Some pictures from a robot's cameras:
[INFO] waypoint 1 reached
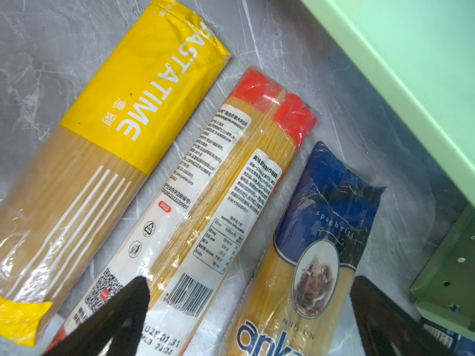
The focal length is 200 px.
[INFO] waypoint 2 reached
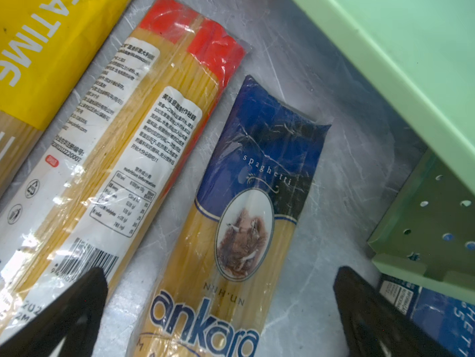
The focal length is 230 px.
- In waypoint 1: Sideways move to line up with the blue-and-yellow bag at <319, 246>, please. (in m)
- 0.056 m to the right
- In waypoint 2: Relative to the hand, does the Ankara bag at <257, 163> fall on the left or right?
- right
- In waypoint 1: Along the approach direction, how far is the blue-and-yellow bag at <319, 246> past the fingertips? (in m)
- about 0.058 m
